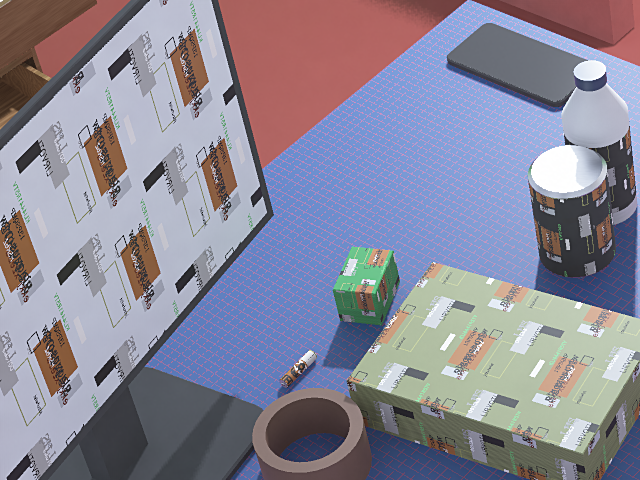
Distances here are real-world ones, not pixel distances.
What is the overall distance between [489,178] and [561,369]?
342 millimetres

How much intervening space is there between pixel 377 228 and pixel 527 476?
1.221 feet

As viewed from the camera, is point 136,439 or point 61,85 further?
point 136,439

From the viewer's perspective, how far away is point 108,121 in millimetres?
1703

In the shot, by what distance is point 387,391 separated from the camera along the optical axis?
1823 millimetres

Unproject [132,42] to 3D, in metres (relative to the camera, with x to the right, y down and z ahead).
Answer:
(-0.155, -0.163, 1.703)

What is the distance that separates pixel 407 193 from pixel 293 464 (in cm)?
40.7

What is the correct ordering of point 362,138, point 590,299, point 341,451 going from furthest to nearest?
point 362,138 → point 590,299 → point 341,451

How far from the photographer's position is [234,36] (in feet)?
12.448

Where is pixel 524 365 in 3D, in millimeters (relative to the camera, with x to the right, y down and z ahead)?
(180, 110, 1816)

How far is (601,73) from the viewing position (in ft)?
6.294

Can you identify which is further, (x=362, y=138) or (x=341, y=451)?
(x=362, y=138)

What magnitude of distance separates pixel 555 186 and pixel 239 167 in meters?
0.292

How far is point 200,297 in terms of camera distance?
188.9 centimetres

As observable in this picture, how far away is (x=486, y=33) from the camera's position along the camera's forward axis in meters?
2.260

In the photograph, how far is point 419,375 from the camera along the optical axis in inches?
72.05

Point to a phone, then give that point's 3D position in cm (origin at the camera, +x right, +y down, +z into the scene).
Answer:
(518, 63), at (21.3, -18.9, 221.1)

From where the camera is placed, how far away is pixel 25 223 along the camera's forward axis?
64.75 inches
